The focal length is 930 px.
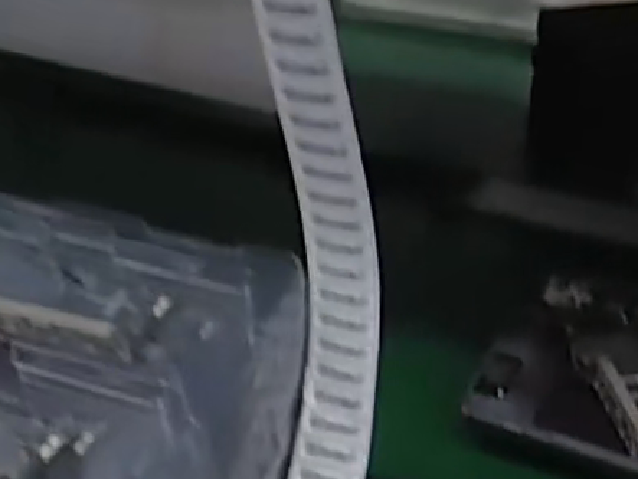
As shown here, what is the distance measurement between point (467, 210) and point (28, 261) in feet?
1.347

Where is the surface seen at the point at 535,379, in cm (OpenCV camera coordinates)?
(12.8, 8.3, 54.4)

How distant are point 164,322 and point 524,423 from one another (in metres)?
0.222

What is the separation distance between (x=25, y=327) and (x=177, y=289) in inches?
2.57

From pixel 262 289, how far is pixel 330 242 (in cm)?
3.5

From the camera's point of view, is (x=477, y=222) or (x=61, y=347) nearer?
(x=61, y=347)

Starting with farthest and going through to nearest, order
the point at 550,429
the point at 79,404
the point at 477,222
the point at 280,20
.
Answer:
1. the point at 477,222
2. the point at 550,429
3. the point at 79,404
4. the point at 280,20

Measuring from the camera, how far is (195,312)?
1.348ft

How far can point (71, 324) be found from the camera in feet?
1.328

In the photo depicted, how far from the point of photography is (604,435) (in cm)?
50.9

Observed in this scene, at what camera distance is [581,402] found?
1.745 feet

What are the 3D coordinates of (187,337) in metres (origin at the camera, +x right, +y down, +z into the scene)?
(-0.056, 0.042, 0.403)

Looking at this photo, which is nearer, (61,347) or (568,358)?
(61,347)

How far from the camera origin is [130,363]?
1.282 ft

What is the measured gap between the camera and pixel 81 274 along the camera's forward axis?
43.3 cm

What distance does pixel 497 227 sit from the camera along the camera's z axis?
0.731 metres

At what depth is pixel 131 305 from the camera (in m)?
0.414

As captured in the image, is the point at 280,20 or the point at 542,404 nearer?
the point at 280,20

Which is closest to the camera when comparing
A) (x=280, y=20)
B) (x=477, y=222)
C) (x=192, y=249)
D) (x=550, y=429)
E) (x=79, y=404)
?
(x=280, y=20)

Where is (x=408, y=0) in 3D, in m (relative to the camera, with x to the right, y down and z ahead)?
(0.153, -0.410, 1.585)

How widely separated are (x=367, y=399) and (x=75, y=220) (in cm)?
16.0

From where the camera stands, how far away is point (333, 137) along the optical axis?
356 mm

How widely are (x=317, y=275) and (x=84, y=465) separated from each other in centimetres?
12.2
